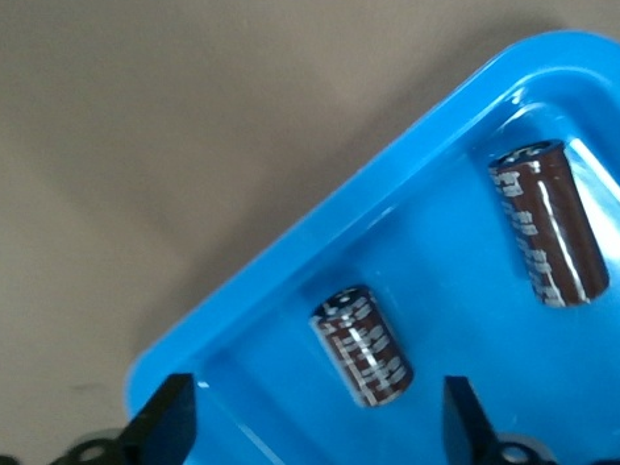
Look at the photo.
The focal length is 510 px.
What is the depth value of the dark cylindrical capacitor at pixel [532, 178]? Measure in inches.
Estimated at 7.5 inches.

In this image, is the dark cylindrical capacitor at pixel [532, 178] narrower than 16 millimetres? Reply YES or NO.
NO.

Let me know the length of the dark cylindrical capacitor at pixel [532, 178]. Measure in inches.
I'd put the dark cylindrical capacitor at pixel [532, 178] at 2.5 inches.

